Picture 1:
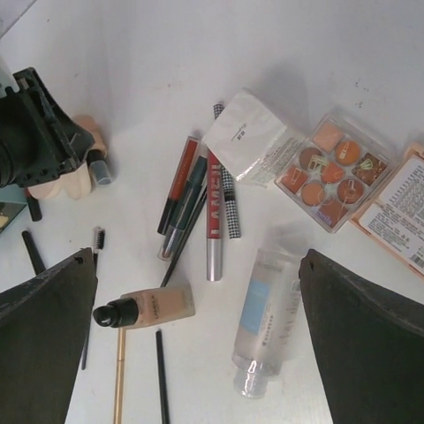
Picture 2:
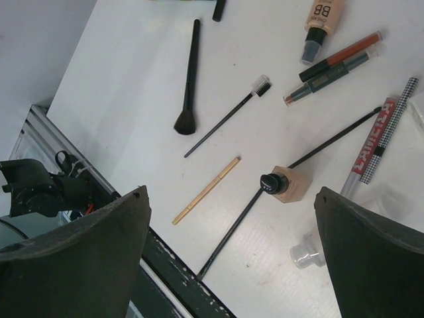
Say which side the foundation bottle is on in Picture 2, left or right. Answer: Right.
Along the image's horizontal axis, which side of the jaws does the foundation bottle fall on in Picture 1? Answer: Left.
